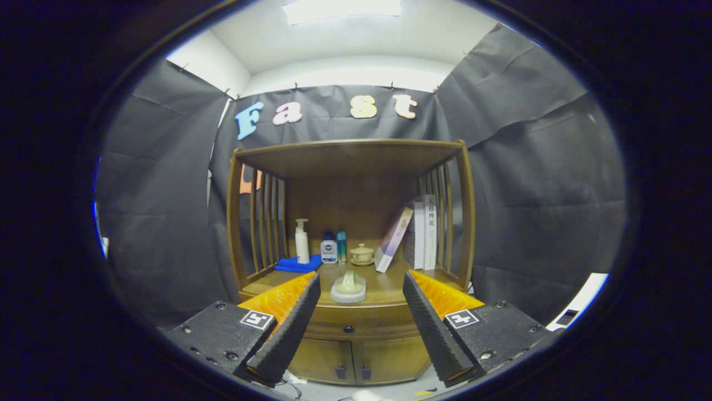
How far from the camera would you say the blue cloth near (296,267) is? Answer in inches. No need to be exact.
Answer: 20
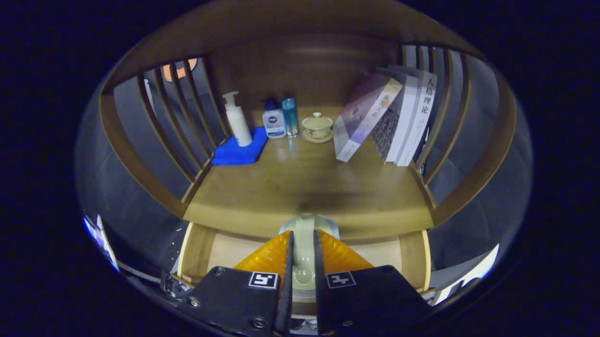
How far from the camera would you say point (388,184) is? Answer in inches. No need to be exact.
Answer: 11
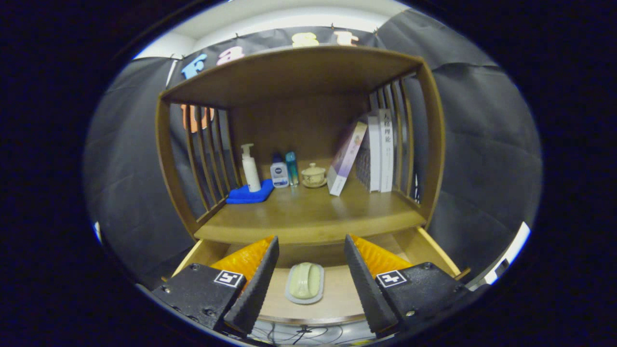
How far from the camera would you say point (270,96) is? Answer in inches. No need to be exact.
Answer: 17
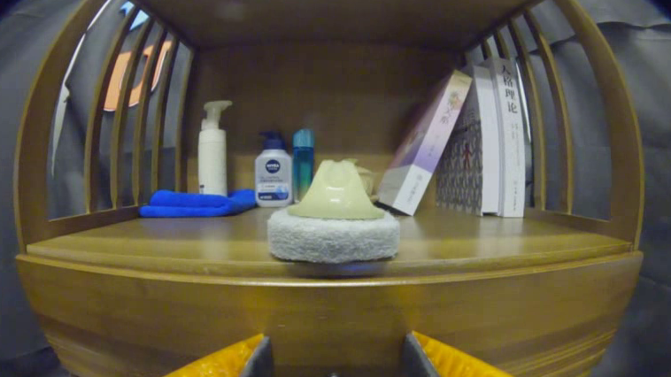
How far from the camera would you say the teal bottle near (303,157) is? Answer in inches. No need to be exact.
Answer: 18
